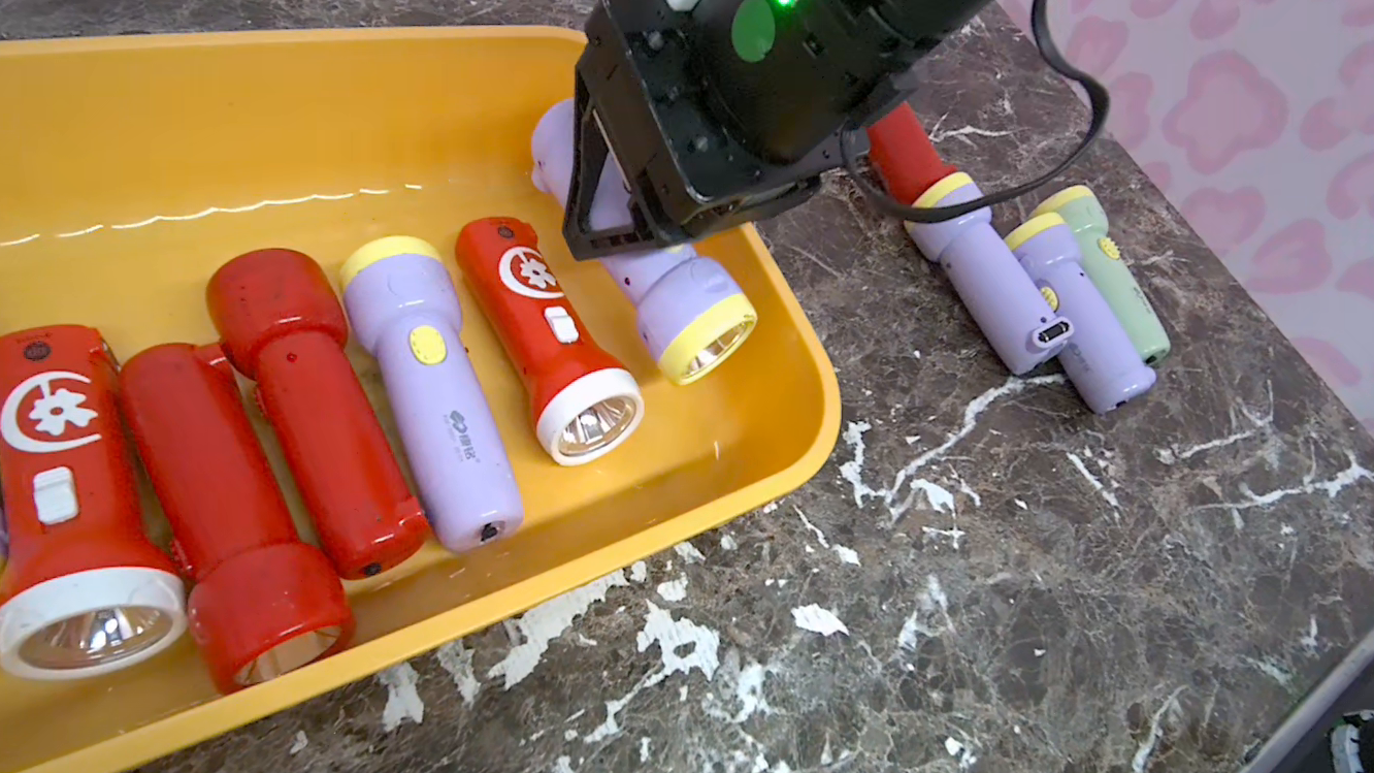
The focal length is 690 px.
Could you tell me how long the lilac flashlight at pixel <401, 301> is in the real world?
Looks like 0.123m.
how far the lilac flashlight at pixel <401, 301> from the yellow tray at pixel <57, 172>
roughly 0.146m
Can I get the width of the lilac flashlight at pixel <401, 301>?
That'd be about 0.034m.
What depth does the camera see the lilac flashlight at pixel <401, 301> at?
Looks like 0.277m.
